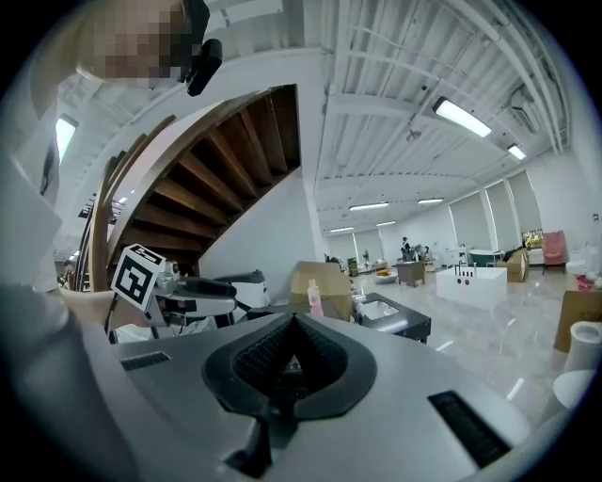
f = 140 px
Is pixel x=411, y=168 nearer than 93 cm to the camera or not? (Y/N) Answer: N
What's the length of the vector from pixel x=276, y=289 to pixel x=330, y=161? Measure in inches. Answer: 82.0
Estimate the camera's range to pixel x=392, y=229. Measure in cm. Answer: 482.3
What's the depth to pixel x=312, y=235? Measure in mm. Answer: 1929
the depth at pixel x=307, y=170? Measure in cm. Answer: 184.4
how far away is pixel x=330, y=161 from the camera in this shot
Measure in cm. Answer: 203.9
